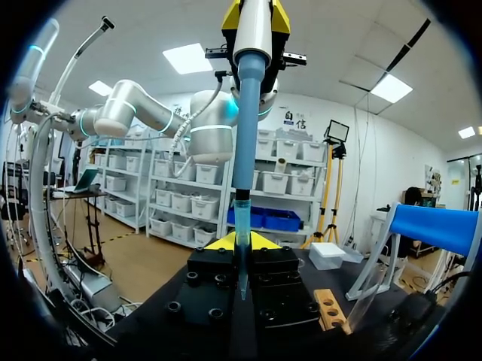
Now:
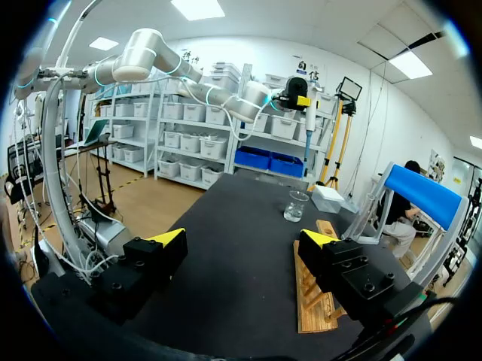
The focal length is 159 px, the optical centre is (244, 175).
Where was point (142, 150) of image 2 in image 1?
[134, 205]
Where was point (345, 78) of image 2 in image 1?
[331, 121]
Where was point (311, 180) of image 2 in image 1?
[308, 231]
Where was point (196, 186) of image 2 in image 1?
[188, 246]
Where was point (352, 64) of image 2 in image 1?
[337, 105]
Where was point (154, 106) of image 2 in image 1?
[145, 162]
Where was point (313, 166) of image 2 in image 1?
[309, 218]
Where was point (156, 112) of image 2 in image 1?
[147, 168]
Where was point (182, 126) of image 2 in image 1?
[174, 185]
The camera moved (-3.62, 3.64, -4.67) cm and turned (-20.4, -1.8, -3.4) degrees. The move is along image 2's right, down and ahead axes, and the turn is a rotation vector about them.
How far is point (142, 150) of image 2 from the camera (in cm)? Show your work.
Match in image 1: (134, 205)
Lens distortion: too large to triangulate
Depth by eye ~ 253.6 cm
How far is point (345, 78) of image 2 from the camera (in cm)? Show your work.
Match in image 1: (331, 121)
Lens distortion: too large to triangulate
Depth by eye ~ 119.6 cm
